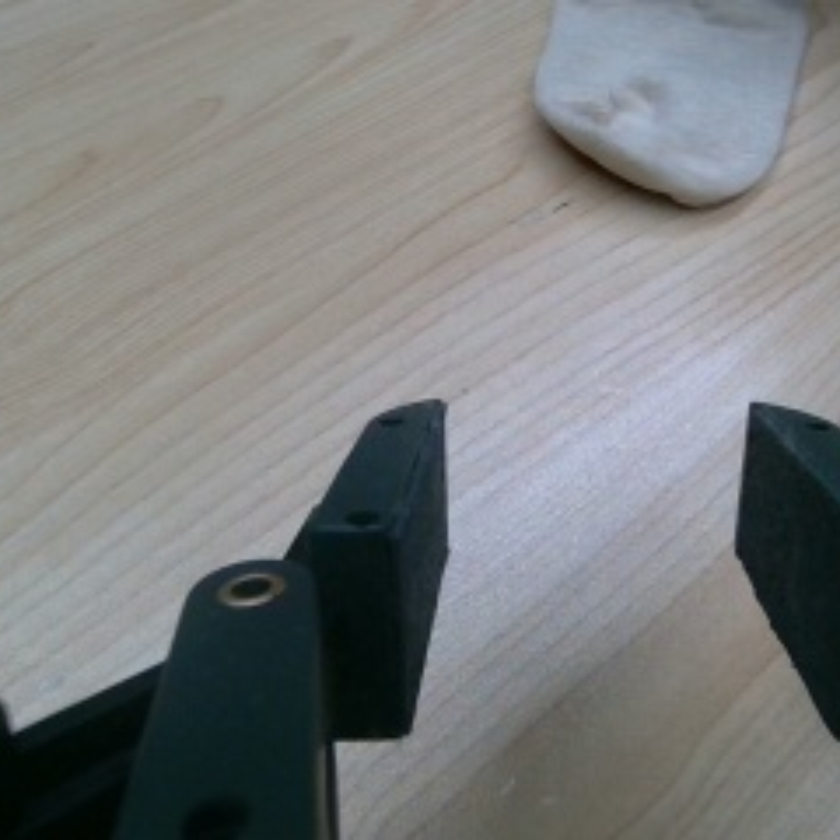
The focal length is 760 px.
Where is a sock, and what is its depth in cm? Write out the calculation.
Pixel: (666, 75)
Opposite edges: (537, 103), (789, 103)
Span in the image = 789 - 537 = 252 px
Physical span ≈ 7.7 cm
Distance from the camera = focal length · physical span / span in the image = 760 · 7.7 / 252 = 23.2 cm
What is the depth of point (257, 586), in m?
0.07
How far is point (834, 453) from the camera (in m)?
0.09
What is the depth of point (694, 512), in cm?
15.6
